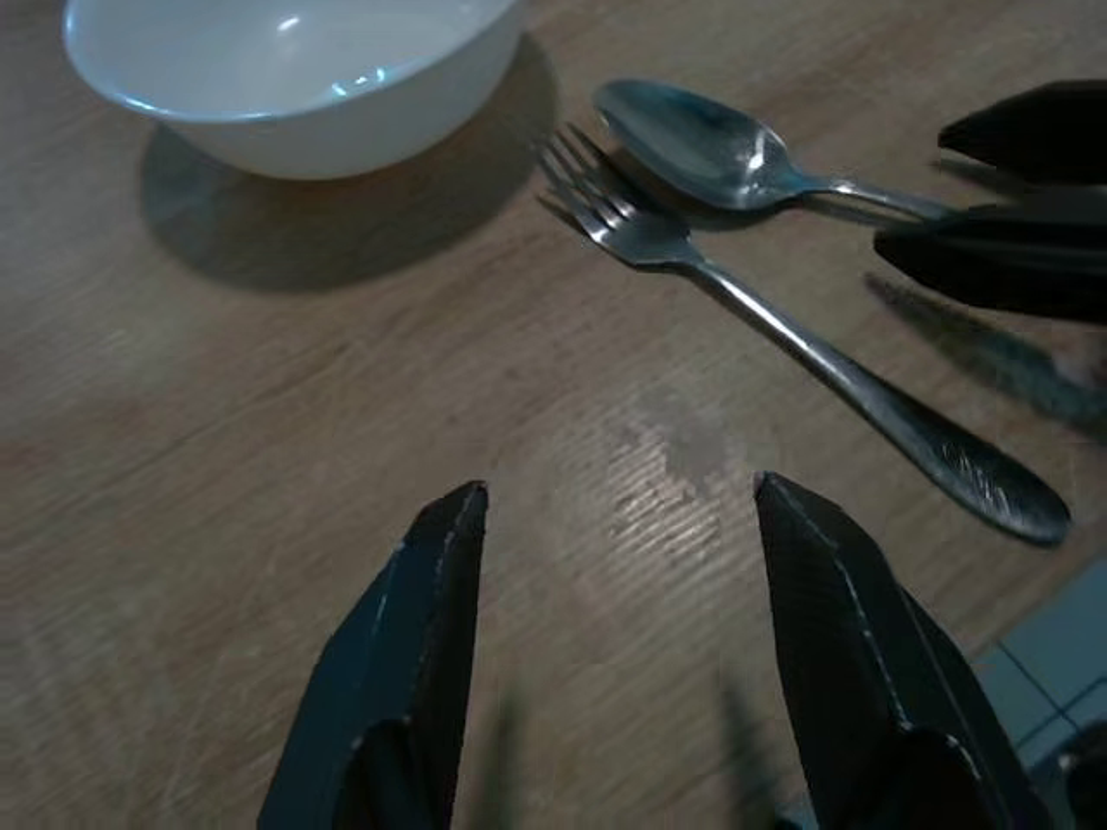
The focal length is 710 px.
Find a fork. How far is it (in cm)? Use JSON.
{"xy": [616, 215], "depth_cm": 20.7}
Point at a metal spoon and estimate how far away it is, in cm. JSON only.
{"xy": [716, 154], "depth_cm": 20.8}
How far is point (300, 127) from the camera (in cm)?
17.2
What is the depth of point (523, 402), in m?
0.186
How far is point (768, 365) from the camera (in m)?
0.183
